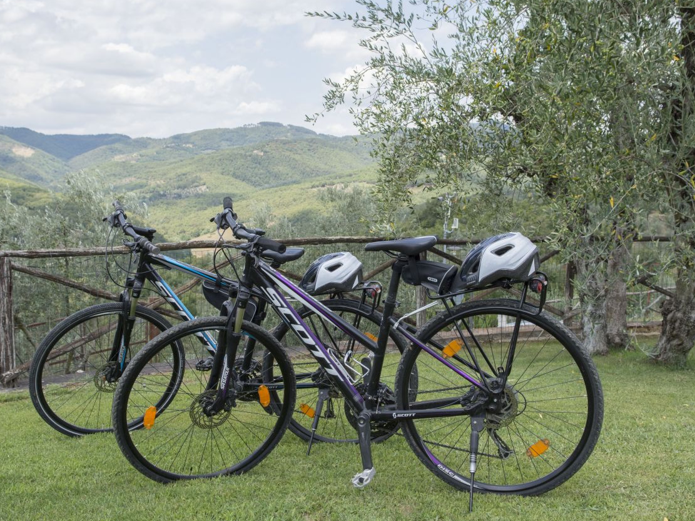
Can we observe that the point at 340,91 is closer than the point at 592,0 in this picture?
No

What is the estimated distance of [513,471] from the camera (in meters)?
3.46

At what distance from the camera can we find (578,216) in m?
6.02

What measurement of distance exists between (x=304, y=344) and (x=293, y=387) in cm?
25

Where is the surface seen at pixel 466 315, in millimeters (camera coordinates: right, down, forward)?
(596, 277, 3157)

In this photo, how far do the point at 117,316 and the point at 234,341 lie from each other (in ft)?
4.23

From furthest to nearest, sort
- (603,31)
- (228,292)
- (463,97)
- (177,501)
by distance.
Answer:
(463,97) → (603,31) → (228,292) → (177,501)

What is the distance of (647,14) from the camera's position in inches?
217

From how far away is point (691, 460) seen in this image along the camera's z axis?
3710 millimetres

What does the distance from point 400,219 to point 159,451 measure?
276 inches

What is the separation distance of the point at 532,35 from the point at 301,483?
479 cm

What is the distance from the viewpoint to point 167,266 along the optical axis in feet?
12.9

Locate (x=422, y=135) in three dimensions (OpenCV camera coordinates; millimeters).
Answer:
(871, -1454, 7309)

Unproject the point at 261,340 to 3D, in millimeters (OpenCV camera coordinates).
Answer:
(-474, 440, 3422)

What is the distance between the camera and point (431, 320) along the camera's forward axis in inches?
127

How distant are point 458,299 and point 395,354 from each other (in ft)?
3.09

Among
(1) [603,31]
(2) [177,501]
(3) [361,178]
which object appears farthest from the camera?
(3) [361,178]

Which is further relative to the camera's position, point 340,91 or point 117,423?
point 340,91

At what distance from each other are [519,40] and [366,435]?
4.41 metres

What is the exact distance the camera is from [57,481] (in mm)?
3342

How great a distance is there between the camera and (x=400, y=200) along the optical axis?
305 inches

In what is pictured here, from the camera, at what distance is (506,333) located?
3440 millimetres

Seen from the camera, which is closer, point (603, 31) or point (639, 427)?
point (639, 427)
